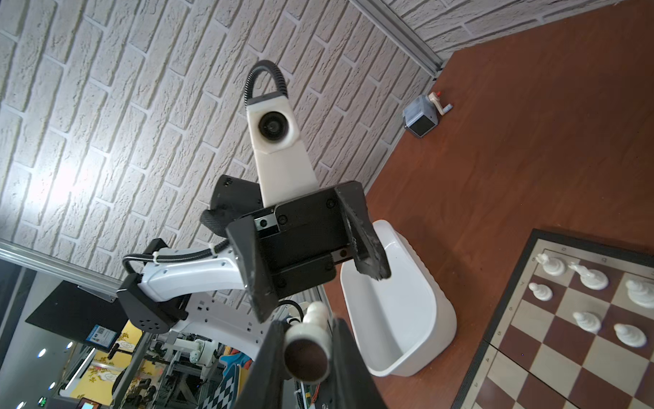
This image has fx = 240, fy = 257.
> Quick one: depth of pixel <409, 14> in centimeters?
64.2
> Give me the range from the camera to pixel <406, 290>. I need it in centimeters.
47.3
> what depth is pixel <482, 307> at
I need it in centimeters.
35.9
> which one is more distant pixel <430, 3> or pixel <366, 75>
pixel <366, 75>
> Report the depth value at pixel <178, 235>. I need it in centimeters.
70.7
> Compute the depth of pixel <210, 319> in camera coordinates. I need it in centimeters.
42.5
